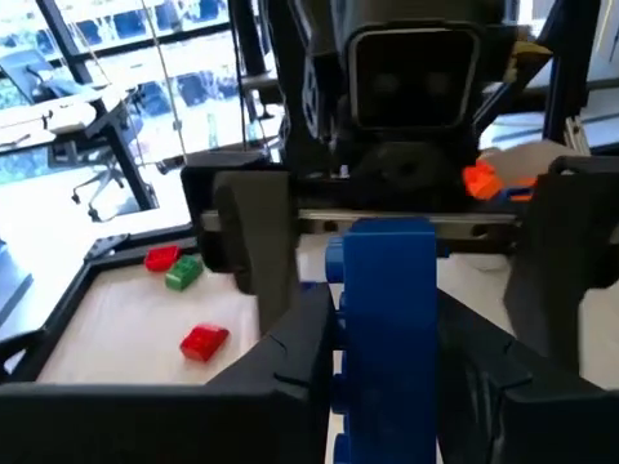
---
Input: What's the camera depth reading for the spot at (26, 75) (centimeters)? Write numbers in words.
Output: two hundred sixty-six centimetres
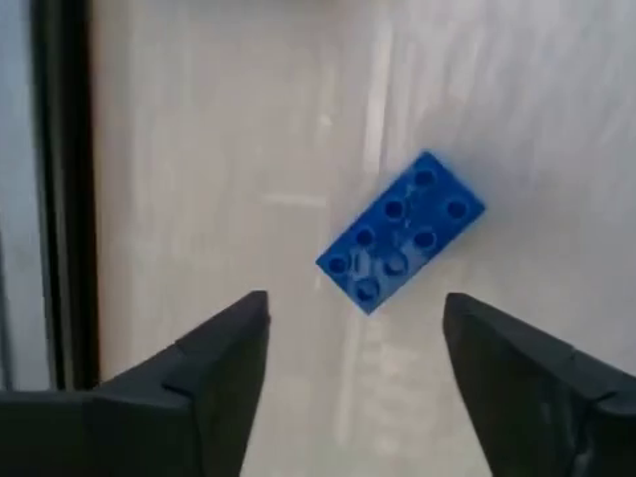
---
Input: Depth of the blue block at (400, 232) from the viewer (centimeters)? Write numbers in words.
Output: seventeen centimetres
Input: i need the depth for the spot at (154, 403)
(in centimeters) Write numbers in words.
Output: six centimetres
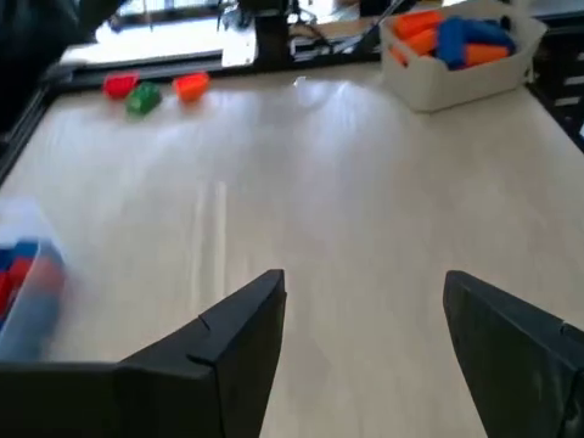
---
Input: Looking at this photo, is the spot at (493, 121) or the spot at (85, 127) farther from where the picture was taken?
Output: the spot at (85, 127)
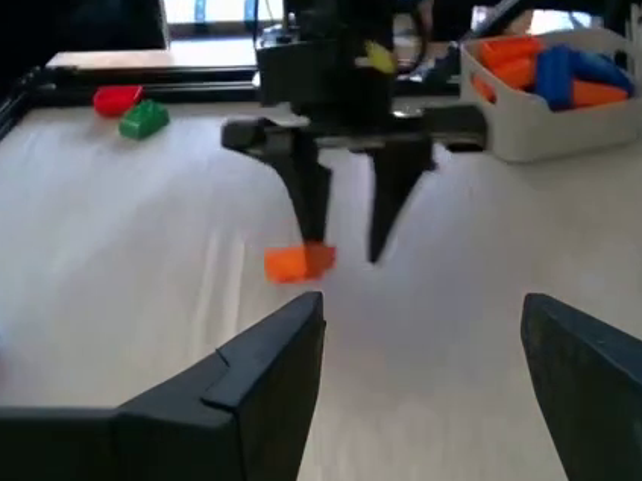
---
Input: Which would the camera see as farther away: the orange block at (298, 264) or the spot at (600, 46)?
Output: the spot at (600, 46)
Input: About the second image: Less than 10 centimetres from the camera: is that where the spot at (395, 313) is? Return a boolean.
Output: false
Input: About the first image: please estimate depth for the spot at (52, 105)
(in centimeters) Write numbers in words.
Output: two hundred four centimetres
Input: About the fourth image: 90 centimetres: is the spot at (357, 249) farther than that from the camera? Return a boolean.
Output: false
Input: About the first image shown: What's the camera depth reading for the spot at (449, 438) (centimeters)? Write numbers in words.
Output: eight centimetres
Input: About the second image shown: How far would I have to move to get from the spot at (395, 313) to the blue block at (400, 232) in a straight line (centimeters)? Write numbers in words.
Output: five centimetres
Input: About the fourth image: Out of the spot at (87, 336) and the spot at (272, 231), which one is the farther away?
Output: the spot at (272, 231)
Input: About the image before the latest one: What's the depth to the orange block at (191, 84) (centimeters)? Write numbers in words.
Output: sixty-one centimetres
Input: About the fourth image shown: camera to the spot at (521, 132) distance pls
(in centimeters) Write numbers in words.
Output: forty-seven centimetres
